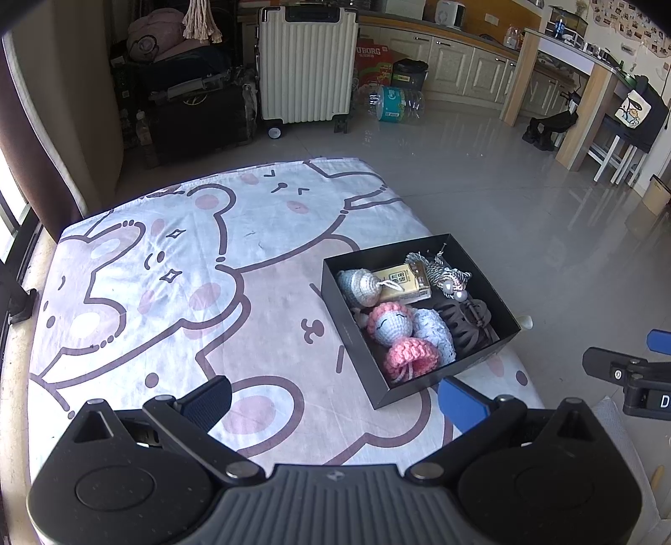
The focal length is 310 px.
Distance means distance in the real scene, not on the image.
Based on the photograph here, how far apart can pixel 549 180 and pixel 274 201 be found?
55.46 inches

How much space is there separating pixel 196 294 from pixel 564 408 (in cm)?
43.6

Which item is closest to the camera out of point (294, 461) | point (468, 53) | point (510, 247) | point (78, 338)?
point (294, 461)

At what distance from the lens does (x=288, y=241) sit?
489 mm

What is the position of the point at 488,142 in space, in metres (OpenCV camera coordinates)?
(0.801, -0.844, 1.313)

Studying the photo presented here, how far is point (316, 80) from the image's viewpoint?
3.082 ft

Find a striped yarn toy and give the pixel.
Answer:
[444, 272]

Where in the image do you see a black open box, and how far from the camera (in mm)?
[360,347], 333 mm

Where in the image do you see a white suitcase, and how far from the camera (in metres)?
(303, 63), 0.872 metres

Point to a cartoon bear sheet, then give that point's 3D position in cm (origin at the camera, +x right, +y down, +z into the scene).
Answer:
(167, 260), at (-27.0, -7.3, 45.1)

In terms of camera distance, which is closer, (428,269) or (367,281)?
(367,281)

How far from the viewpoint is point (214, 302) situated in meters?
0.408

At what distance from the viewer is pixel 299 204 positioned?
548mm

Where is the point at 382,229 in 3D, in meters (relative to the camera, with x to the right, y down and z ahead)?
(0.084, -0.131, 0.524)

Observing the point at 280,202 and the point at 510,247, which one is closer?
the point at 280,202

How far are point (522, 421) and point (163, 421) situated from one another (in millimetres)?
108

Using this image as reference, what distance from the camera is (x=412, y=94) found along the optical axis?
3.849ft

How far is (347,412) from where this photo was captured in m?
0.340

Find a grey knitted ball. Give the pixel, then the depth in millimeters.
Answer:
(356, 288), 361 millimeters

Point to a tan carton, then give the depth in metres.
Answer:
(405, 282), 0.392 metres

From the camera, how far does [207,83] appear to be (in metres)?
0.812

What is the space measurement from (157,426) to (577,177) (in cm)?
208.5

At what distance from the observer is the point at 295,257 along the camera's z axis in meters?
0.468
